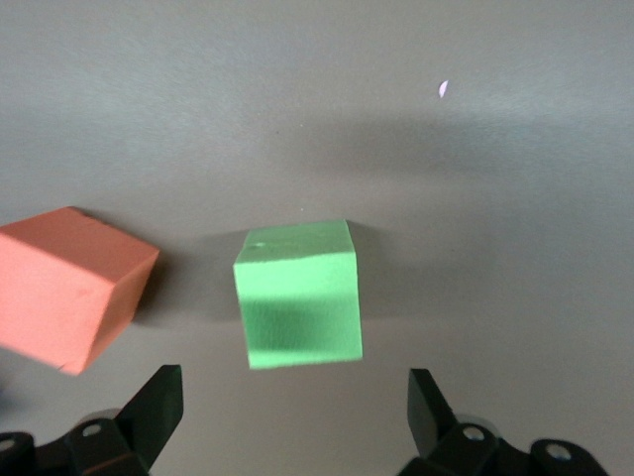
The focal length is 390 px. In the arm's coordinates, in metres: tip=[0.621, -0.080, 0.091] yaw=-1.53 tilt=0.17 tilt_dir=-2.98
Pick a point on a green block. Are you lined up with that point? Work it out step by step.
Green block: pixel (300, 295)
Spot straight below the gripper: (298, 343)
Gap right in the picture ≈ 0.002 m
Gap up in the picture ≈ 0.027 m
Picture right, in the arm's axes = (cos(yaw), sin(yaw)) = (cos(-1.53), sin(-1.53)) = (0.041, -0.999)
Picture up, in the arm's axes = (-sin(yaw), cos(yaw)) = (0.999, 0.041)
Move = gap right × picture right + gap up × picture up = 0.002 × (0.041, -0.999) + 0.027 × (0.999, 0.041) = (0.027, -0.001) m
New position = tip + move = (0.621, -0.080) + (0.027, -0.001) = (0.648, -0.081) m
Distance to move = √(0.027² + (-0.001)²) = 0.027 m
Lined up (within 0.02 m)? 0.027 ≥ 0.02, so no
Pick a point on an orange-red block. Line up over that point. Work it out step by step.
Orange-red block: pixel (68, 289)
Spot straight below the gripper: (298, 343)
Gap right in the picture ≈ -0.113 m
Gap up in the picture ≈ 0.034 m
Picture right, in the arm's axes = (cos(yaw), sin(yaw)) = (cos(-1.53), sin(-1.53)) = (0.041, -0.999)
Picture up, in the arm's axes = (-sin(yaw), cos(yaw)) = (0.999, 0.041)
Move = gap right × picture right + gap up × picture up = -0.113 × (0.041, -0.999) + 0.034 × (0.999, 0.041) = (0.029, 0.114) m
New position = tip + move = (0.621, -0.080) + (0.029, 0.114) = (0.650, 0.034) m
Distance to move = √(0.029² + 0.114²) = 0.118 m
Lined up already (within 0.02 m)? 0.118 ≥ 0.02, so no
